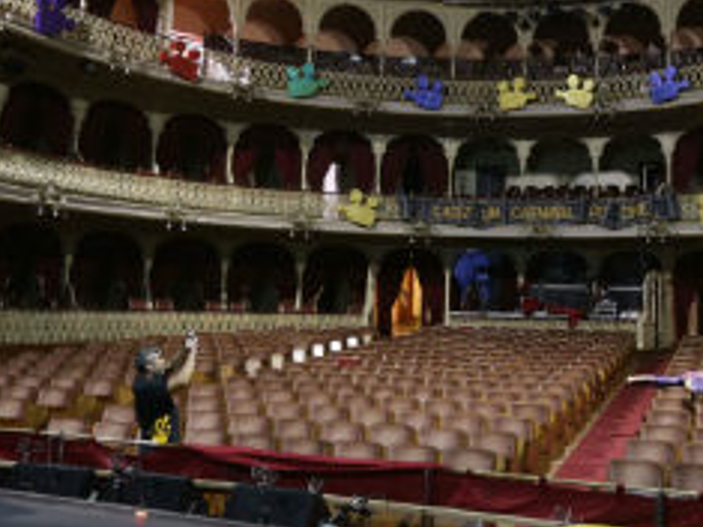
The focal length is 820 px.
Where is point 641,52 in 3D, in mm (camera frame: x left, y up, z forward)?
(-8278, 5961, 22396)

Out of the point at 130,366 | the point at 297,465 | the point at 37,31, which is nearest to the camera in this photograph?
the point at 297,465

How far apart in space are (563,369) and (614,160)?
1398 cm

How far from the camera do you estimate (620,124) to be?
21.7m

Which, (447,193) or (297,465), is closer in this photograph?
(297,465)

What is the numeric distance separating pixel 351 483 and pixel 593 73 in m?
17.8

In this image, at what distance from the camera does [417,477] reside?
226 inches

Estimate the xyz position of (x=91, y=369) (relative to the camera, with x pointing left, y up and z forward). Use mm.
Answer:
(3590, -1532, 12301)

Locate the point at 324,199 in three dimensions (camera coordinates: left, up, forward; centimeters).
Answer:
(54, 162, 2139)

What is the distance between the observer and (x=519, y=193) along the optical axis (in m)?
22.7

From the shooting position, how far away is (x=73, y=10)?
18.2 m

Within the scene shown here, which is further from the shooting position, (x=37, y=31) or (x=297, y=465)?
(x=37, y=31)

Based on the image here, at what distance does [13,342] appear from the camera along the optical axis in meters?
17.0

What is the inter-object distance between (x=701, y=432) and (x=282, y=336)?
39.5 ft

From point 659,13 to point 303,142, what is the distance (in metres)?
10.5

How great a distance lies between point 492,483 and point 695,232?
15228 millimetres

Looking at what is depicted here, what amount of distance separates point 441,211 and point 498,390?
11.9 metres

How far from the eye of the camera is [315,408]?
917 cm

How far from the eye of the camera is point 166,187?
19.7 m

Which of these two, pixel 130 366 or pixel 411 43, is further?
pixel 411 43

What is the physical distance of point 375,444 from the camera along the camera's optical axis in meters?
7.35

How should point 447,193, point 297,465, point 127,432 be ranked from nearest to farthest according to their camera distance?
point 297,465 < point 127,432 < point 447,193

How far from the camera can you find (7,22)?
16619 millimetres
